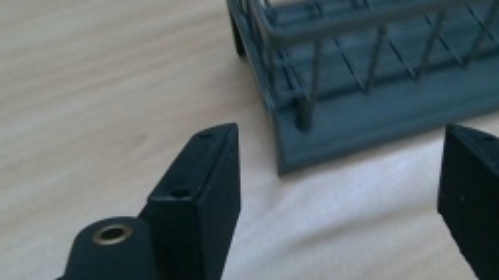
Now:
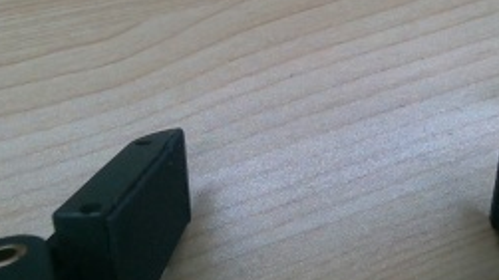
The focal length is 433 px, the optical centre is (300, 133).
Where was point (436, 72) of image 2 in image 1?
out of view
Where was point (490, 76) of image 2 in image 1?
out of view
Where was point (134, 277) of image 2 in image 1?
on the gripper
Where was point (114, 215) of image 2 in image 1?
on the gripper
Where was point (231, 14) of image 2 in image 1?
out of view
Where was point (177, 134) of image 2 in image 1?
on the gripper
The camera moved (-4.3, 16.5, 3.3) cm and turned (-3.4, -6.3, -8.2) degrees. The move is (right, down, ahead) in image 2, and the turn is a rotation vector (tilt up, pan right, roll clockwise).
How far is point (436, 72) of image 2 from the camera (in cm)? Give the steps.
Match in image 1: out of view, so can't triangulate
Estimated depth ≈ 12.9 cm
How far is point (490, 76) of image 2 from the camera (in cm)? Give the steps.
Match in image 1: out of view, so can't triangulate
Estimated depth ≈ 12.8 cm
